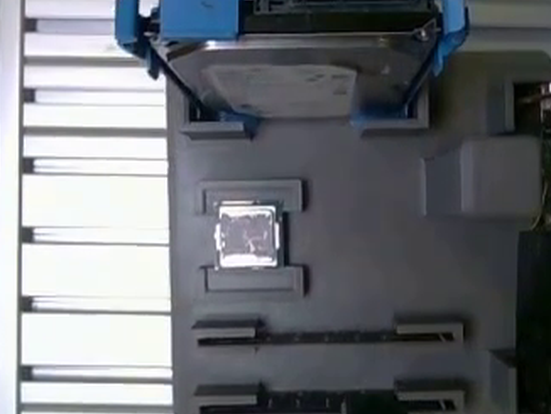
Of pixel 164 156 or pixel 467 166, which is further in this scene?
pixel 164 156

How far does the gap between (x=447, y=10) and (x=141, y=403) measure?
280 millimetres

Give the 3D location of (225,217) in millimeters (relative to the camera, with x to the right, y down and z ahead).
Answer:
(-26, 6, 363)

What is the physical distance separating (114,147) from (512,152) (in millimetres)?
235

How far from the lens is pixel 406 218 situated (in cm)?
36.8

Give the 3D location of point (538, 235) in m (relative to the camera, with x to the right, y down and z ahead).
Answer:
(0.127, 0.014, 0.313)

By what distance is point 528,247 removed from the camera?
0.326m

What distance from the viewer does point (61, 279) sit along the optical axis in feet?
1.276

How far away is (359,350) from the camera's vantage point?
0.370 metres

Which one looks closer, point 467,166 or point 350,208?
point 467,166

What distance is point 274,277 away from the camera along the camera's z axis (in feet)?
1.197

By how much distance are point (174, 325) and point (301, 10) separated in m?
0.212

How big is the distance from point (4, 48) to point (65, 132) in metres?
0.059

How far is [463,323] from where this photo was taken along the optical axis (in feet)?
1.199

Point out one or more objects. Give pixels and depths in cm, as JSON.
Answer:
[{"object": "ram", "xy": [327, 335], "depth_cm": 36.9}, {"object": "hard drive", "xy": [294, 81], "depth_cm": 27.7}, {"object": "grey holder tray", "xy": [343, 183], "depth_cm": 37.0}, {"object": "silver processor chip", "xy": [245, 235], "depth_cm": 36.3}]

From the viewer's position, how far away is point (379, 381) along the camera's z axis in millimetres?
369

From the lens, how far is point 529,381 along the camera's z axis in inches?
12.74

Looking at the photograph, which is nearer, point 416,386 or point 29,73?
point 416,386
